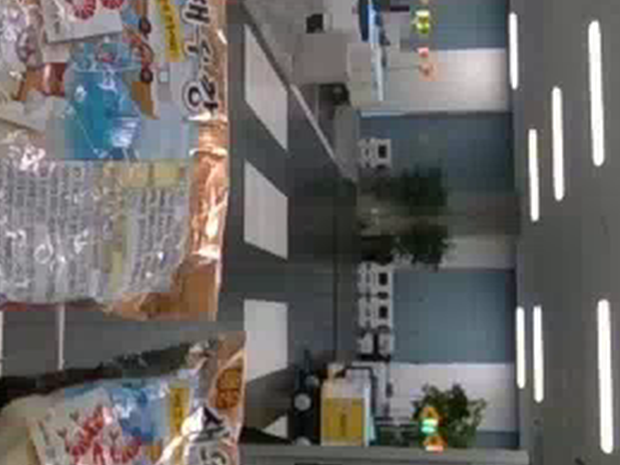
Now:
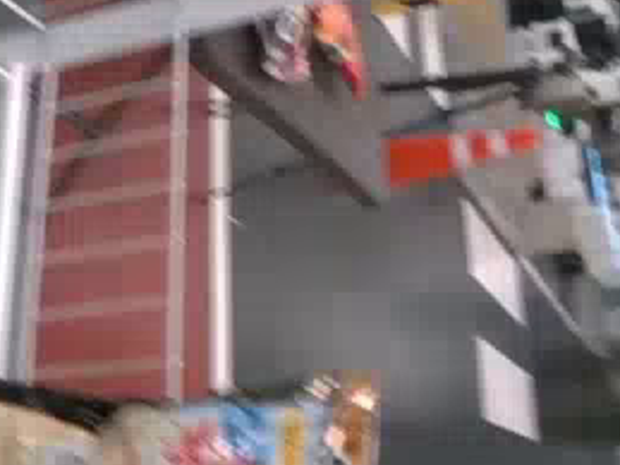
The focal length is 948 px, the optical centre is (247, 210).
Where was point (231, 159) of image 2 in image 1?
out of view
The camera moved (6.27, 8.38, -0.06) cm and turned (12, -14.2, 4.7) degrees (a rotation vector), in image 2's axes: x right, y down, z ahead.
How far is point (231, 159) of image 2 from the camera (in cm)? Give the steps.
Match in image 1: out of view, so can't triangulate
Estimated depth ≈ 289.6 cm
